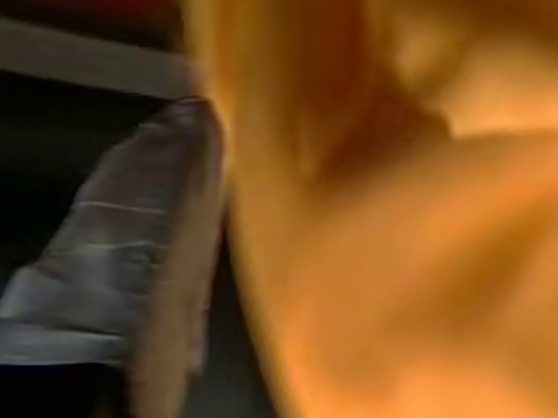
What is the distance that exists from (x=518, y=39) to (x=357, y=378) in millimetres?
56

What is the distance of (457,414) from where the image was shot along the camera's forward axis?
0.446 ft

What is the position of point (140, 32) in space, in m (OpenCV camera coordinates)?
(-0.025, -0.033, 0.177)

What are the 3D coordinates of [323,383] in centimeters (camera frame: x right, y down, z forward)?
(0.7, 2.6, 13.9)

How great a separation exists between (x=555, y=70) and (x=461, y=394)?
50mm

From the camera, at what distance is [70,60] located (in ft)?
0.557

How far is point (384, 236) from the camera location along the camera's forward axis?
134 mm

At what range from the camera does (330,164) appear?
0.465 feet

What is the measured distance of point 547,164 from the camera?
13.1cm

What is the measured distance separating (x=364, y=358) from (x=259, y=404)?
0.171 feet

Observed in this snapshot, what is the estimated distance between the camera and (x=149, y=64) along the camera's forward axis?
17.4cm

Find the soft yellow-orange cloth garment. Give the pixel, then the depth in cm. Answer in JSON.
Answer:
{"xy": [527, 106], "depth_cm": 13.0}

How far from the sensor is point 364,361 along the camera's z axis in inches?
5.38

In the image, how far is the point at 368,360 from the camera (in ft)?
0.448
